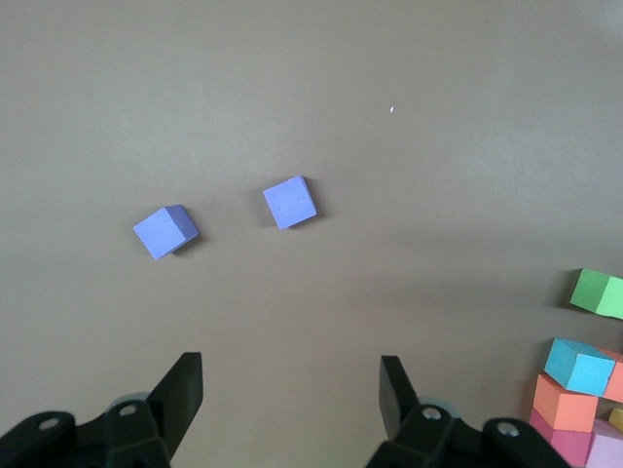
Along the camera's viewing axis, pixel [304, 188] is 0.545 m out.
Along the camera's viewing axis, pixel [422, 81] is 0.574 m out.
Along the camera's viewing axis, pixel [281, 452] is 0.676 m out.
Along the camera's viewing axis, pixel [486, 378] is 0.644 m out.
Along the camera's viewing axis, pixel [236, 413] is 0.667 m out.
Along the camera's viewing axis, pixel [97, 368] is 0.661 m out.
